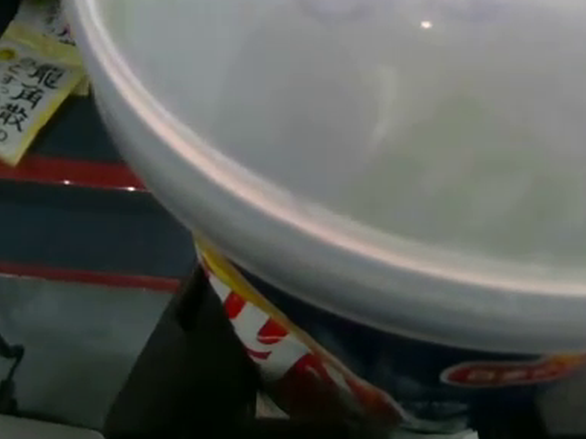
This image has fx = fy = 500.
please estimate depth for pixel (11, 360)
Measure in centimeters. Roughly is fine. 105cm
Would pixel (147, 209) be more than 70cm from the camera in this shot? Yes
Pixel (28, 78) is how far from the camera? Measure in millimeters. 701mm
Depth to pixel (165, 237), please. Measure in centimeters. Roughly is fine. 108cm
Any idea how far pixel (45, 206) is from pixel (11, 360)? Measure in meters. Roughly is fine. 0.32m
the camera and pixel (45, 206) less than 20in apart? No
